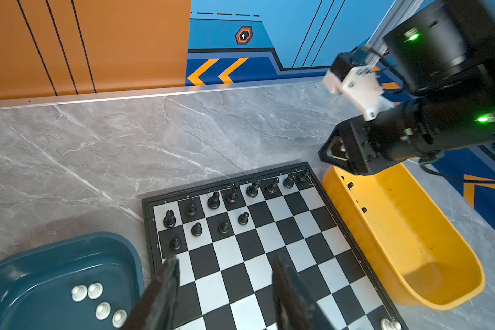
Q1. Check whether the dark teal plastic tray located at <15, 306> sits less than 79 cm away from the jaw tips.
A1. Yes

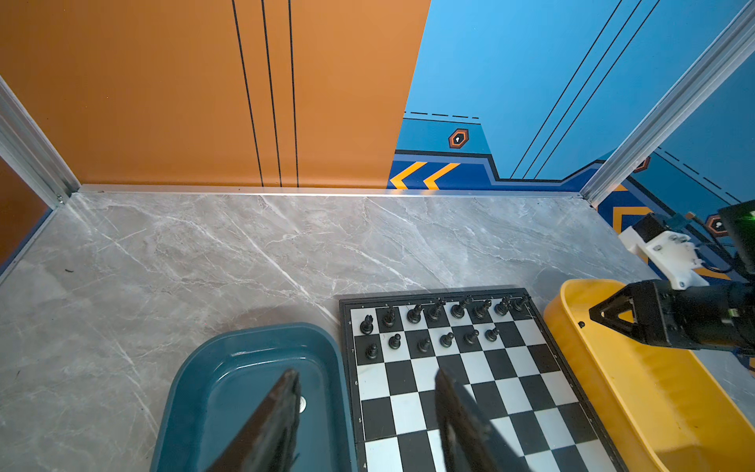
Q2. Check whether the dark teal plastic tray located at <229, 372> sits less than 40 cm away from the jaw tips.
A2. Yes

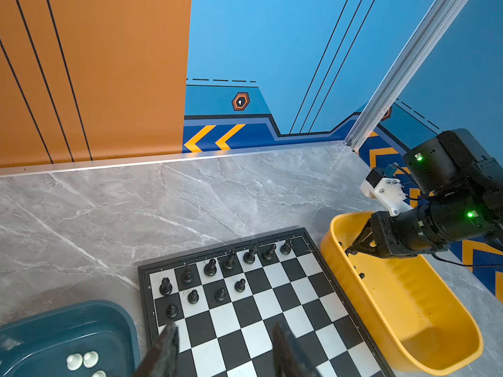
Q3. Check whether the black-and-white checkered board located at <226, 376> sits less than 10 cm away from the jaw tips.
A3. No

